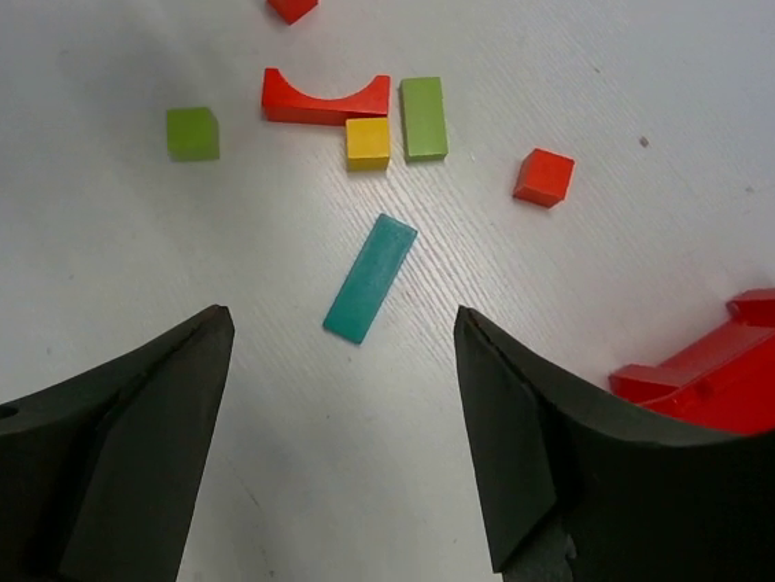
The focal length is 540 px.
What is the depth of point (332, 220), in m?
0.33
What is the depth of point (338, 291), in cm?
32.6
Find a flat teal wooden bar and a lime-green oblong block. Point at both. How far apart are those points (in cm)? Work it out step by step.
Flat teal wooden bar: at (368, 277), depth ≈ 31.9 cm
Lime-green oblong block: at (423, 115), depth ≈ 32.8 cm
Offset across the image ≈ 10.4 cm
Depth offset = 32.8 - 31.9 = 0.9 cm
Total distance = sqrt(offset across the image^2 + depth offset^2) = sqrt(10.4^2 + 0.9^2) = 10.4 cm
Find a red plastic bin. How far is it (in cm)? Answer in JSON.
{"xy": [729, 363], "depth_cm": 25.0}
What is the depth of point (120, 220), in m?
0.33
